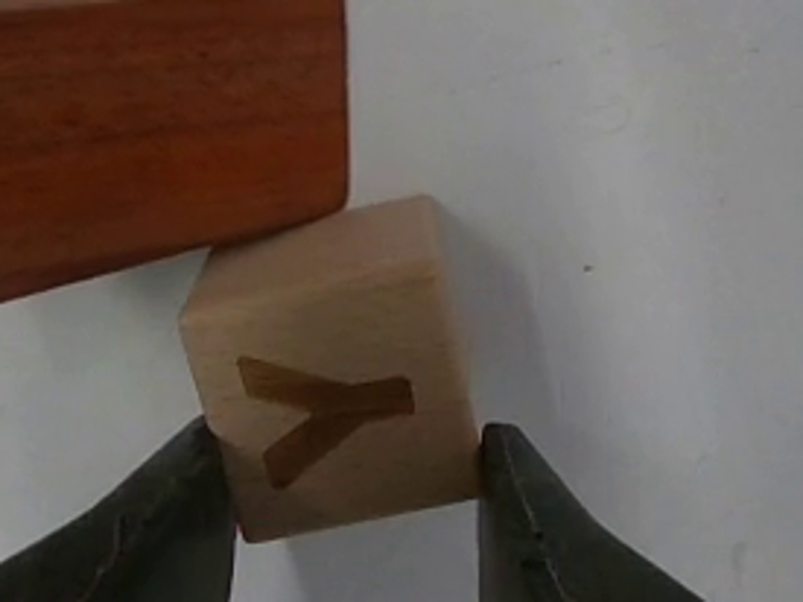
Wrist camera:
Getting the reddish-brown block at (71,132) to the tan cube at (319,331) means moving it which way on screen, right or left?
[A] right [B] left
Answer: [A]
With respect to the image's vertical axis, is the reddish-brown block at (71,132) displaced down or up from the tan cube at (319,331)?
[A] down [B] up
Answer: [B]
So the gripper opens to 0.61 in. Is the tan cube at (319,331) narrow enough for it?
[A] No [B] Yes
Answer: [A]
